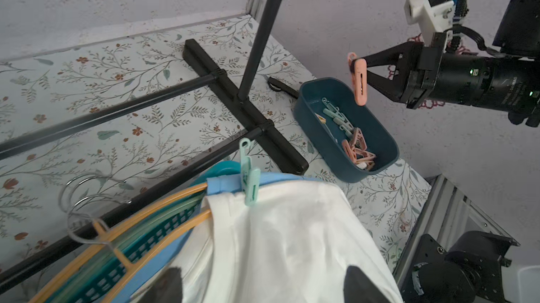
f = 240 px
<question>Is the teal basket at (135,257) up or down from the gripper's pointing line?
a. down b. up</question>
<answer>a</answer>
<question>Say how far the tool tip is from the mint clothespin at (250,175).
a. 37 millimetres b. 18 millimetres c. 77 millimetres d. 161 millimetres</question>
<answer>d</answer>
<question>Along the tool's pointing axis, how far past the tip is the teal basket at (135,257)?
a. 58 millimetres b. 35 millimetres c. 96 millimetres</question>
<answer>c</answer>
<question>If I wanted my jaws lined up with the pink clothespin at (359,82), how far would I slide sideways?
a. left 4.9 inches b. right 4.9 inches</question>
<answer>b</answer>
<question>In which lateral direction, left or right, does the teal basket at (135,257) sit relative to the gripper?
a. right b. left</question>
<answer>b</answer>
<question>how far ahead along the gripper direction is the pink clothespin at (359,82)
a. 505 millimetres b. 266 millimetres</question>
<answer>b</answer>
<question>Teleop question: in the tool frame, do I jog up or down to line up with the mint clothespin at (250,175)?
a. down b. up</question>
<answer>a</answer>
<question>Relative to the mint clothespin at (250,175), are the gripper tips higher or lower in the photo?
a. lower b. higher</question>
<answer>a</answer>
